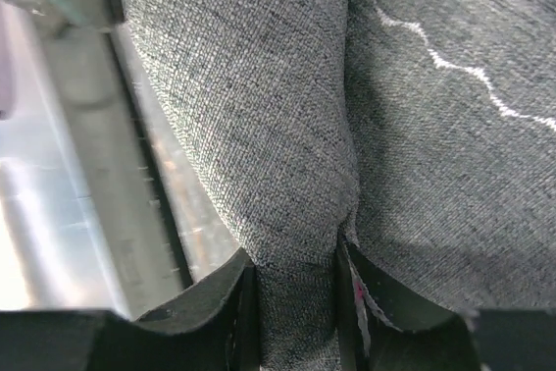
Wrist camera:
**Question:** Is the cloth at [421, 102] inside 100 mm of the manipulator's finger tips? True or false?
**Answer:** True.

